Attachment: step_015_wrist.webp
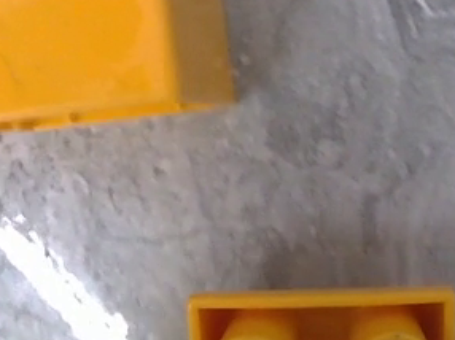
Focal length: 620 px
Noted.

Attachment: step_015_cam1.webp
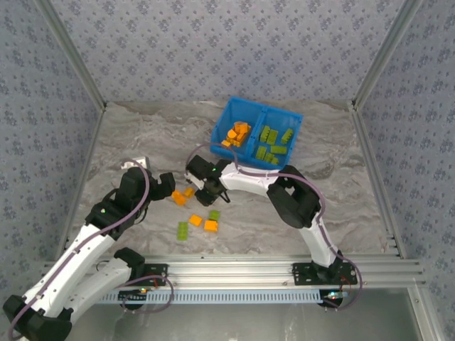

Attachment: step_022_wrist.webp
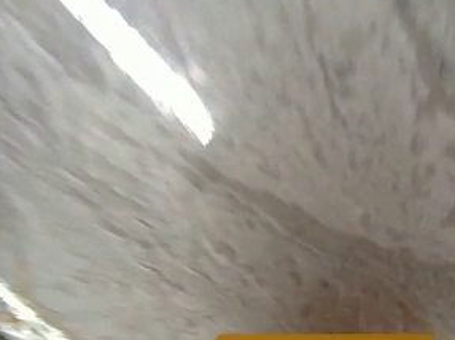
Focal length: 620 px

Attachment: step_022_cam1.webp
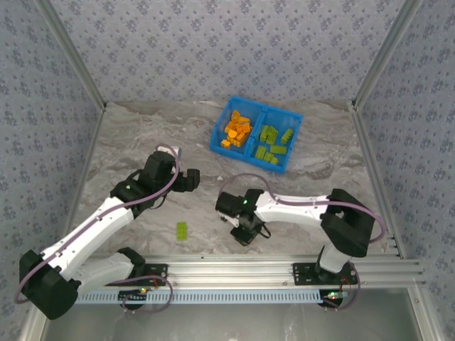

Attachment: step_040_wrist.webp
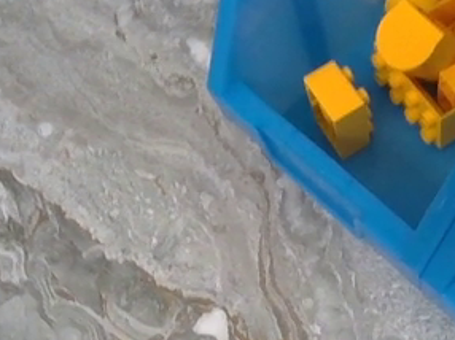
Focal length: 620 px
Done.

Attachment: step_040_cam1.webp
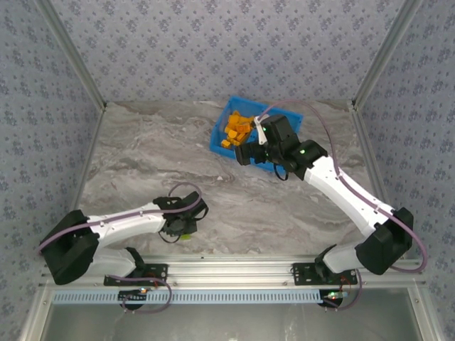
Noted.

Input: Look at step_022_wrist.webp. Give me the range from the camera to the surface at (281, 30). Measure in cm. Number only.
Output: 9.2
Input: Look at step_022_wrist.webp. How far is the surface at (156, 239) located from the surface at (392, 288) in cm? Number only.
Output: 4.2
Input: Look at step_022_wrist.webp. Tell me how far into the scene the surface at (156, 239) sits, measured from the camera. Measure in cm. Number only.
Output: 10.9
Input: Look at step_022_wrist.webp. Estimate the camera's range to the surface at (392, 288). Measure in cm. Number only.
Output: 10.4
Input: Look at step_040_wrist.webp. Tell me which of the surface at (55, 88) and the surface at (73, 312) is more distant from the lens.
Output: surface at (55, 88)
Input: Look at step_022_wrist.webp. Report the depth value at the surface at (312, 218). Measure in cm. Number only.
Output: 10.2
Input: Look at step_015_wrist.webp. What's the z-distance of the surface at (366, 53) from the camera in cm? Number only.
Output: 8.8
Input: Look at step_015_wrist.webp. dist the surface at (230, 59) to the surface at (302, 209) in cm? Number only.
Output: 2.4
